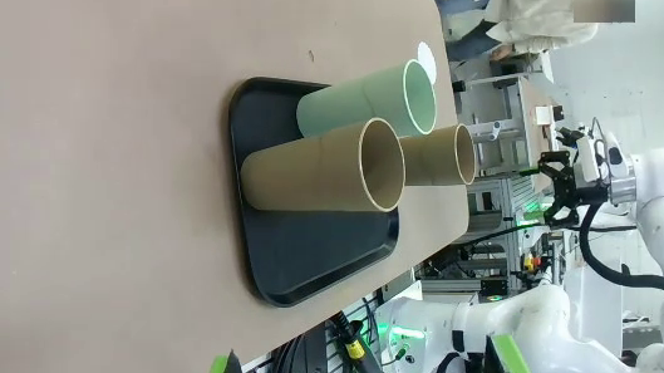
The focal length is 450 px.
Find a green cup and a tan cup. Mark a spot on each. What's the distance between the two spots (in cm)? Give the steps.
Green cup: pixel (397, 94), depth: about 47.8 cm
Tan cup: pixel (349, 167), depth: about 38.6 cm
Difference across the image: about 9.5 cm
Depth difference = 47.8 - 38.6 = 9.2 cm
Straight-line distance = sqrt(difference across the image^2 + depth difference^2) = sqrt(9.5^2 + 9.2^2) = 13.2 cm
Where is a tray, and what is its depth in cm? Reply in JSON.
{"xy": [299, 254], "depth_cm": 54.9}
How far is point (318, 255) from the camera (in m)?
0.580
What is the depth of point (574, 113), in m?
5.014
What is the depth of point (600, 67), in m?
4.711
